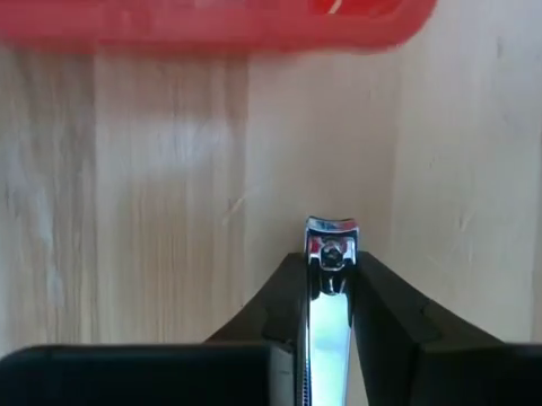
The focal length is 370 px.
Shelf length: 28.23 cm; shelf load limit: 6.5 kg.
[request] How long would a straight line from the small silvery nail clipper at (330, 265) to the surface at (431, 331) be in centimetres?
[reply] Approximately 4.3 centimeters.
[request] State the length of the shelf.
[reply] 28.23 cm
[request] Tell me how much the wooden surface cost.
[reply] I can't tell its price from a photo.
[request] How far away from the viewer does the small silvery nail clipper at (330, 265) sit in centimetres?
[reply] Approximately 10.1 centimeters.
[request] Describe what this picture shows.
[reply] A shiny metal nail clipper is held between black gripper fingers above a light wooden surface, with part of a red object at the top edge.
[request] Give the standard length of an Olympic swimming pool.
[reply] 50 metres
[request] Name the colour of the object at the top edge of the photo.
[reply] It is red.
[request] Figure out the depth difference between the surface at (497, 280) and the closer surface at (431, 331)
Answer in centimetres.
[reply] Approximately 5.2 centimeters.
